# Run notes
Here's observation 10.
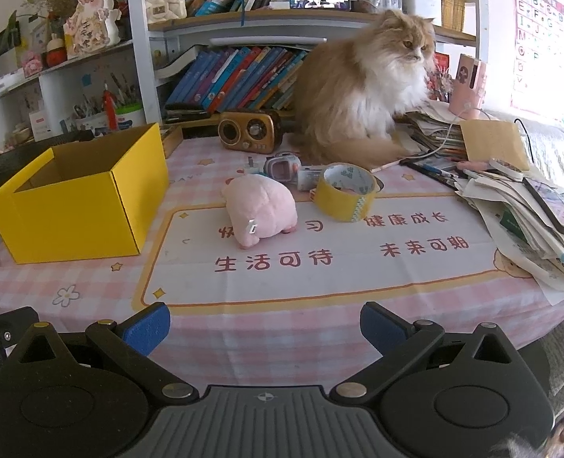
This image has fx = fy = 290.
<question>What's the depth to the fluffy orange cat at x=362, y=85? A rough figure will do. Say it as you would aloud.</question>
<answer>fifty-two centimetres</answer>
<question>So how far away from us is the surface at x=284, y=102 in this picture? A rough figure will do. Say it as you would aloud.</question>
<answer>seventy-eight centimetres</answer>
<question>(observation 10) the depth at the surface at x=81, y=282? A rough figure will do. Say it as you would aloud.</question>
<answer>thirty centimetres</answer>
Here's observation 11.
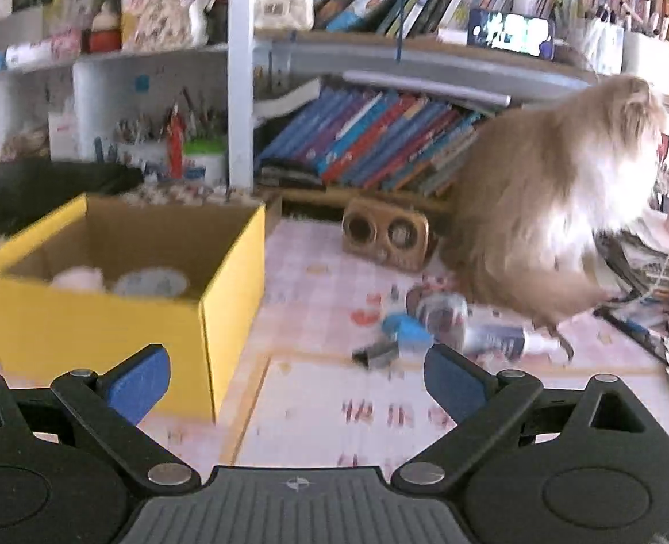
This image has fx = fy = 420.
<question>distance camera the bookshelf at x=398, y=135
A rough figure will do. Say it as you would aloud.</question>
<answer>seventy-six centimetres</answer>
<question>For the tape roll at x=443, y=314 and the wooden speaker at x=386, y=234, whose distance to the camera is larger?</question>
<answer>the wooden speaker</answer>
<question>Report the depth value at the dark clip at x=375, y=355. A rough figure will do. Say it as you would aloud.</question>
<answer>forty-one centimetres</answer>
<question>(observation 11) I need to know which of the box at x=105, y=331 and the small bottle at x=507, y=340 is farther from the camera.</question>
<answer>the small bottle</answer>
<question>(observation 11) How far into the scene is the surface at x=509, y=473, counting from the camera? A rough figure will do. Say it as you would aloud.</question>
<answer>six centimetres</answer>
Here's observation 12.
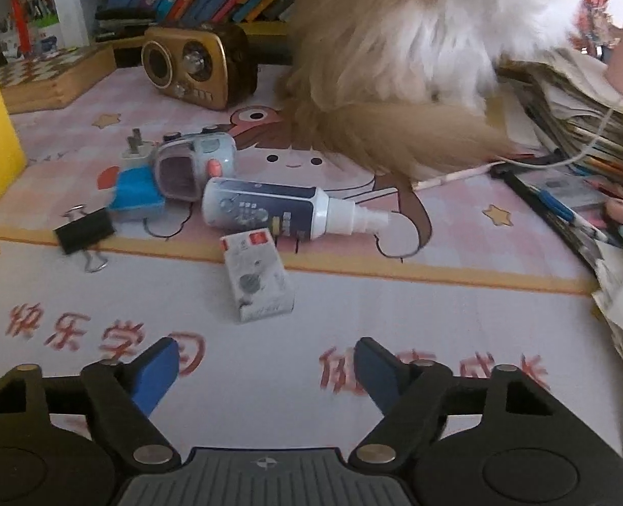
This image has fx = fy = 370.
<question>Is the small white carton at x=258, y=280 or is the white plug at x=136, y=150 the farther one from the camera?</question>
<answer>the white plug</answer>
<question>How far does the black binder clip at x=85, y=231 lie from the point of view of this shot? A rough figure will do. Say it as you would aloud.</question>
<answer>twenty-two centimetres</answer>
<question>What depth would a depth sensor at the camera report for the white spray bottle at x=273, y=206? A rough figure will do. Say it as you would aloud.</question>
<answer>twenty-two centimetres</answer>
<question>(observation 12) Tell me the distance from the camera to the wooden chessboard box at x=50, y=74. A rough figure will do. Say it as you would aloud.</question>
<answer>thirty-seven centimetres</answer>
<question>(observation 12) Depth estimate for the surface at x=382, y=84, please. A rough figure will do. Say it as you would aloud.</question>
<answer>thirty centimetres</answer>
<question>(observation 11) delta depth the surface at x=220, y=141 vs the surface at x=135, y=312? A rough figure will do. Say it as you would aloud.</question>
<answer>fifty-eight centimetres</answer>
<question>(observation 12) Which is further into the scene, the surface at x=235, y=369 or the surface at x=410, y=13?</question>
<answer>the surface at x=410, y=13</answer>
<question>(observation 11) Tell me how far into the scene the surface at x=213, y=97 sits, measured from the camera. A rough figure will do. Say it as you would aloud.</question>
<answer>ninety-four centimetres</answer>
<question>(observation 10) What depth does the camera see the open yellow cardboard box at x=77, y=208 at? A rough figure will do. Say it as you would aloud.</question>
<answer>twenty-nine centimetres</answer>
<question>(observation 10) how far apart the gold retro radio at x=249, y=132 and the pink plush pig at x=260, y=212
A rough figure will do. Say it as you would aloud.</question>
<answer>thirty-three centimetres</answer>
